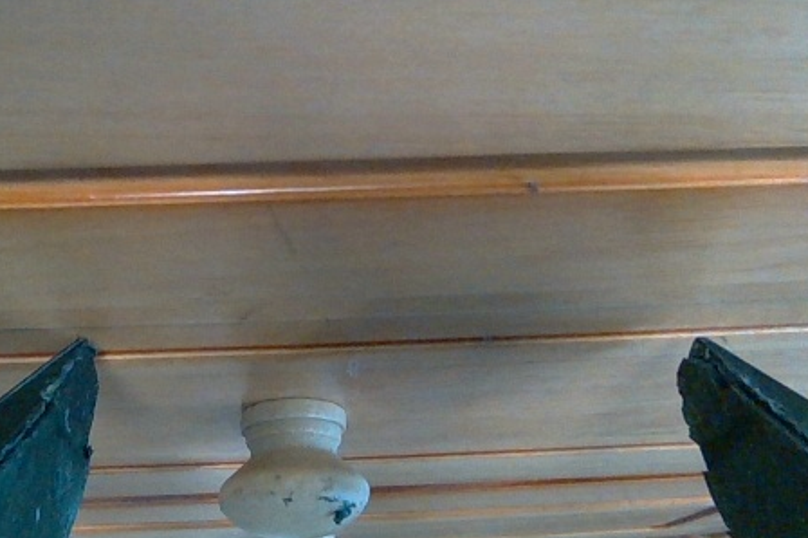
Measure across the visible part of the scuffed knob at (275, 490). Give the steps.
True span ≈ 2.2 cm
Endpoints: (228, 478), (360, 514)
Apparent span = sqrt((360 - 228)^2 + (514 - 478)^2) = 137 px
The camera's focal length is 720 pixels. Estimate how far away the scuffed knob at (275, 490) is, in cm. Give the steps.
Depth = focal length * true span / apparent span = 720 * 2.2 / 137 = 11.6 cm
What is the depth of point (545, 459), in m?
0.16
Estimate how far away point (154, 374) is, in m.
0.11
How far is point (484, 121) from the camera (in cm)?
6.3
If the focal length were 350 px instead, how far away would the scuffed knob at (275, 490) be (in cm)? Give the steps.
Depth = focal length * true span / apparent span = 350 * 2.2 / 137 = 5.6 cm
